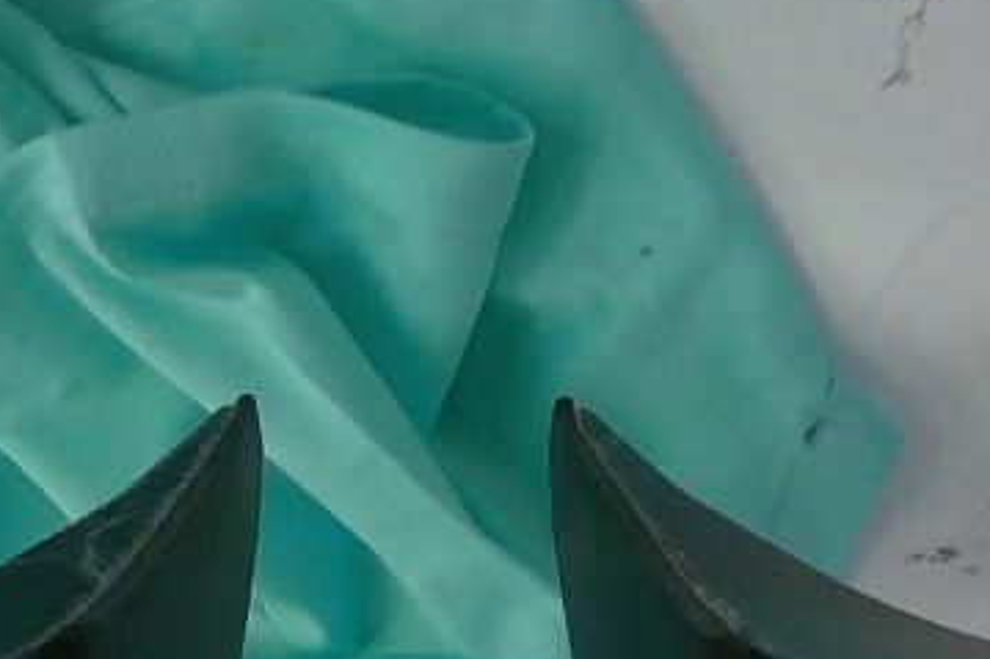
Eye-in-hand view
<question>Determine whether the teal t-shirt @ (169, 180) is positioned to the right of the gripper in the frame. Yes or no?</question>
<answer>no</answer>
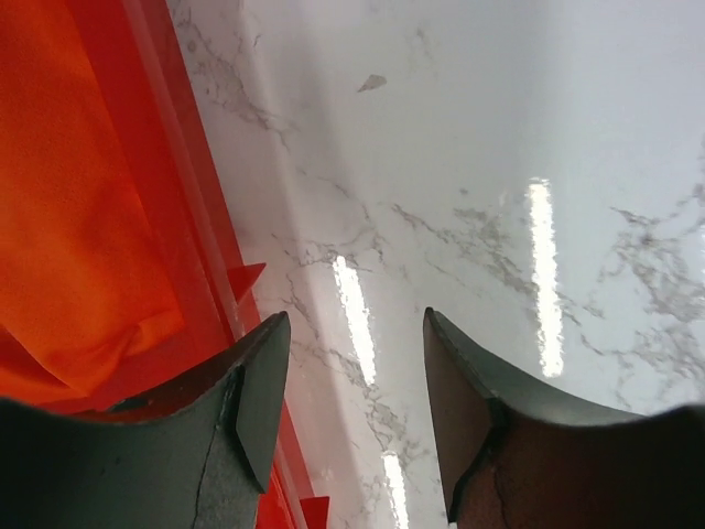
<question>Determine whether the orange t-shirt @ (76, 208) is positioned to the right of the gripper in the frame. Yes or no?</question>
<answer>no</answer>
